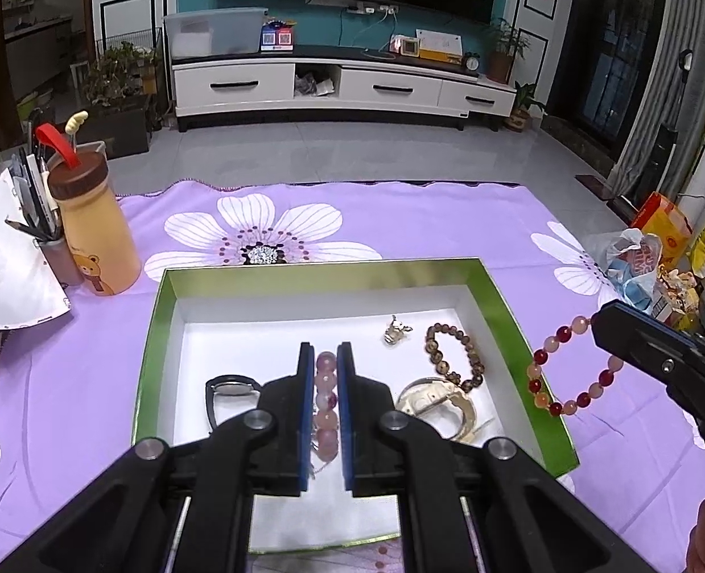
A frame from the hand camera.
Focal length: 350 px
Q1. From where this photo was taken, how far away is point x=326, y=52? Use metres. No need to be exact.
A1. 1.53 metres

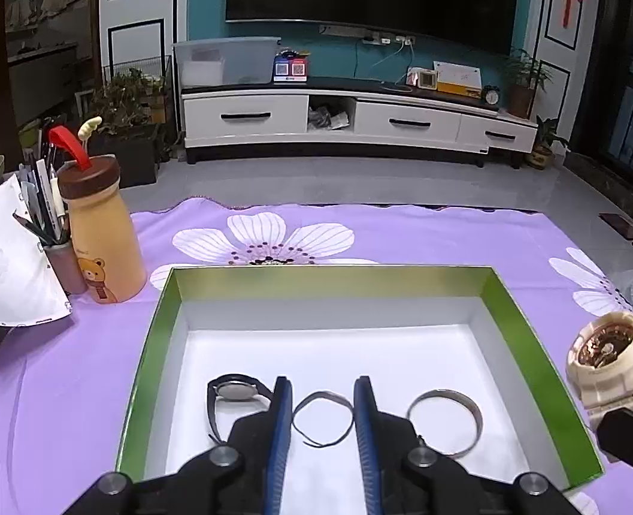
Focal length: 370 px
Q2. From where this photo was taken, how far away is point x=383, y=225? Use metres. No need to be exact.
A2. 0.49 metres

